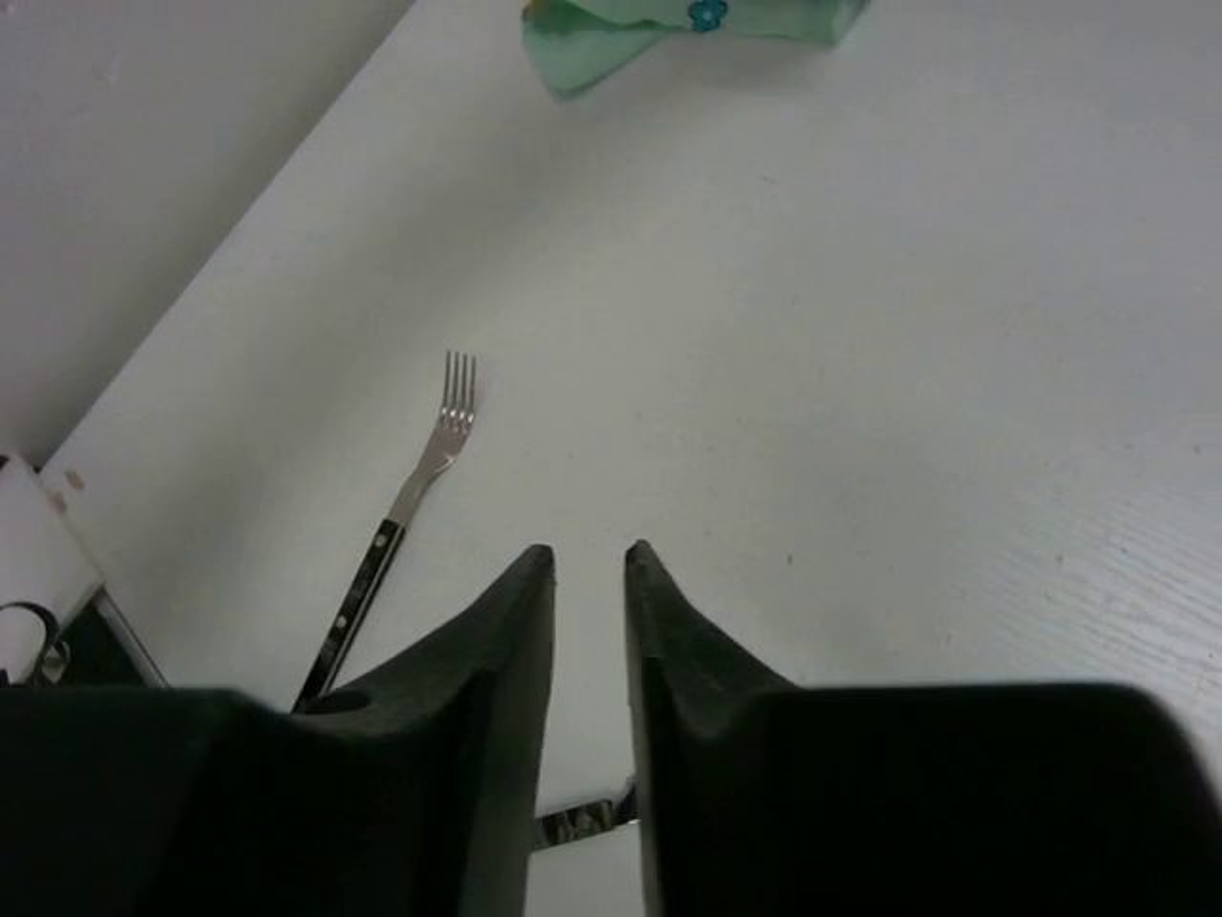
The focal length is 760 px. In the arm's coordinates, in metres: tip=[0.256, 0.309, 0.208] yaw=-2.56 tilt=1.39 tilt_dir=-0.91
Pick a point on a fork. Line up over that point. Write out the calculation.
Fork: pixel (455, 415)
Where the gripper would land: (786, 715)
Offset right in the picture ≈ -0.166 m
Offset up in the picture ≈ 0.174 m
Picture right, in the arm's axes = (cos(yaw), sin(yaw)) = (cos(-2.56), sin(-2.56)) = (-0.836, -0.549)
Picture up, in the arm's axes = (-sin(yaw), cos(yaw)) = (0.549, -0.836)
Move = offset right · picture right + offset up · picture up = -0.166 · (-0.836, -0.549) + 0.174 · (0.549, -0.836) = (0.234, -0.054) m
Target = tip + move = (0.256, 0.309) + (0.234, -0.054) = (0.490, 0.255) m
Length of the move = √(0.234² + (-0.054)²) = 0.240 m
Already lined up (within 0.02 m)? 0.240 ≥ 0.02, so no
